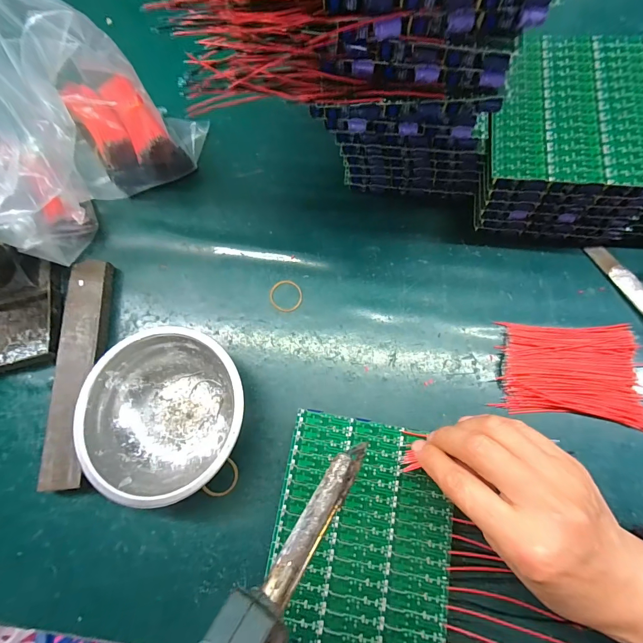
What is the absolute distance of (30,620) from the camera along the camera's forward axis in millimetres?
260

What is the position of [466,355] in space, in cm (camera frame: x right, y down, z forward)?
(12.6, 2.9, 30.4)

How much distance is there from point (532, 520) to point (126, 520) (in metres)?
0.286

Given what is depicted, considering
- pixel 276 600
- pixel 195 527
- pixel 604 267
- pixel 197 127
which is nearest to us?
pixel 276 600

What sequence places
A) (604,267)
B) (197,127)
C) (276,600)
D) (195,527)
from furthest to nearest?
(197,127) → (604,267) → (195,527) → (276,600)

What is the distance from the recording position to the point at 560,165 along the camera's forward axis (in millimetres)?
264

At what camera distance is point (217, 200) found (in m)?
0.368

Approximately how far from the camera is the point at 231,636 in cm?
15.1

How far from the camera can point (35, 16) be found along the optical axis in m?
0.227

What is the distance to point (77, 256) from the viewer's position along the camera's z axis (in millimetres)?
341

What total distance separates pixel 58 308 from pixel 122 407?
0.397ft

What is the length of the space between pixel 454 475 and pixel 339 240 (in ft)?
0.742

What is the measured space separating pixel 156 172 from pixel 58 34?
123 millimetres

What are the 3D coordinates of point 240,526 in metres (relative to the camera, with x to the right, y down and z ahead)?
(-0.063, 0.160, 0.274)

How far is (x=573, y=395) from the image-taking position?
0.917 feet

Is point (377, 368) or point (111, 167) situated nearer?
point (377, 368)

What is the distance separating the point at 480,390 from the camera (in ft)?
0.961

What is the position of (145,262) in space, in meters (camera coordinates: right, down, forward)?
(-0.176, -0.059, 0.351)

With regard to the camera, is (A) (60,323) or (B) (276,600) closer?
(B) (276,600)

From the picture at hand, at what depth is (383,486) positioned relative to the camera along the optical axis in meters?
0.264

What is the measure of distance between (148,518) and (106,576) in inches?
2.00

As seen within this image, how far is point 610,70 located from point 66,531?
22.66 inches

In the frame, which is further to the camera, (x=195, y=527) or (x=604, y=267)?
(x=604, y=267)
